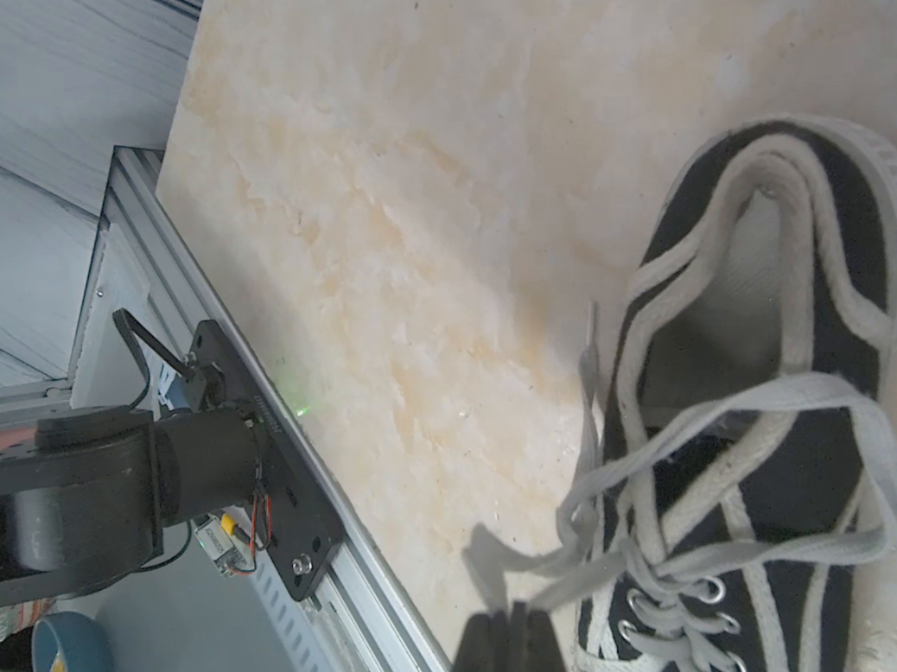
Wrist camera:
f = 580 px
Q: How far do I need to slide sideways to line up with the shoe? [millimeters] Roughly is fine.
A: My estimate is 57 mm right.
Q: How much more forward travel do the fingers need to be level with the shoe? [millimeters] Roughly is fine.
A: 50 mm or so.
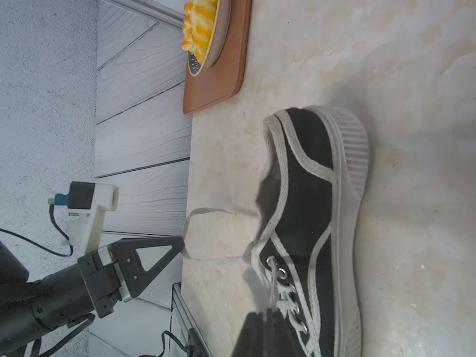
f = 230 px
Q: How far do I need to slide sideways to line up with the shoe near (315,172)? [millimeters] Roughly is fine.
A: My estimate is 33 mm right.
Q: How much more forward travel do the fingers need to be level with the shoe? [millimeters] Roughly is fine.
A: 85 mm or so.
